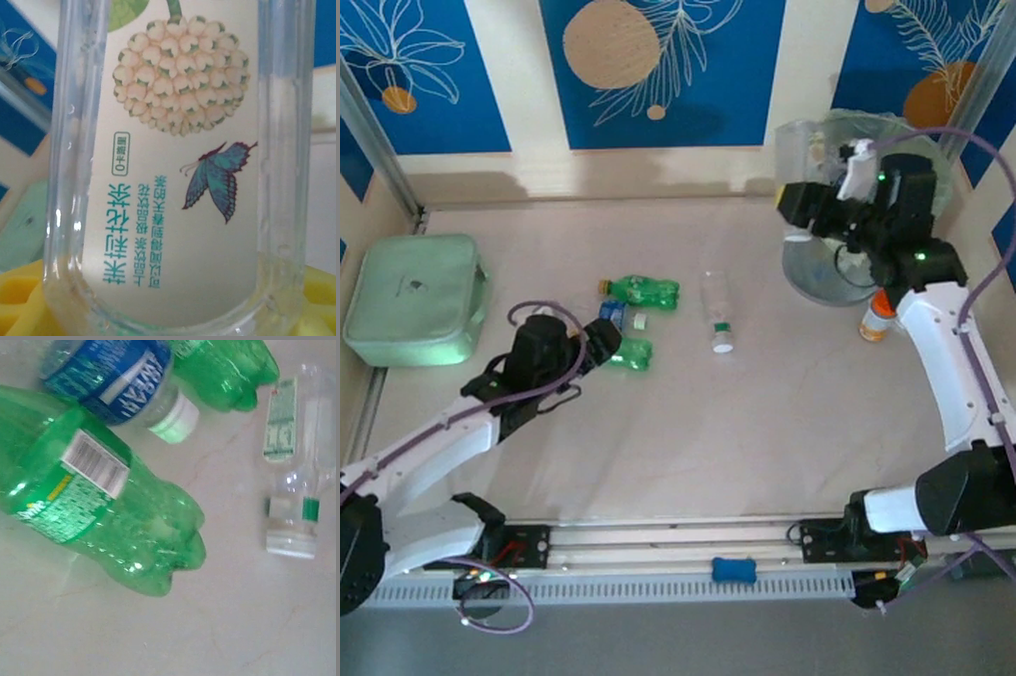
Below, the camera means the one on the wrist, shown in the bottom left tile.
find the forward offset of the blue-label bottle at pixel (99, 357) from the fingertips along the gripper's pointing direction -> about 0.117 m
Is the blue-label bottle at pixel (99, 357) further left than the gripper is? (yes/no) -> yes
